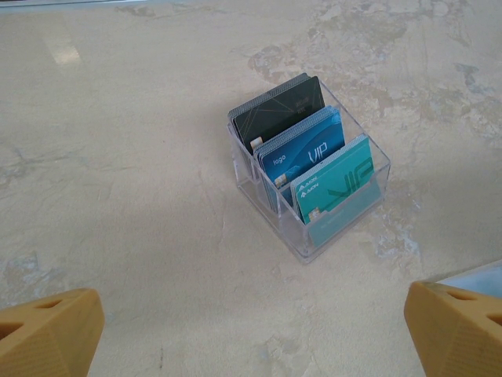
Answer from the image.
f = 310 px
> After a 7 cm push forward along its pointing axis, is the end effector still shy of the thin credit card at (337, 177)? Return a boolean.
True
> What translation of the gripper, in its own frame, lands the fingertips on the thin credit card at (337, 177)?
Right 7.2 cm, down 3.2 cm, forward 16.1 cm
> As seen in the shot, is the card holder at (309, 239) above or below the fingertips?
Above
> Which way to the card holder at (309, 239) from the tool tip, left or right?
Right
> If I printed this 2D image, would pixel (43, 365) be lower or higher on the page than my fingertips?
Lower
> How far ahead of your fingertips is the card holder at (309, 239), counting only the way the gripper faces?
13.0 cm
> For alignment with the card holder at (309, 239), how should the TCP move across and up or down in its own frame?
Right 4.7 cm, down 7.2 cm
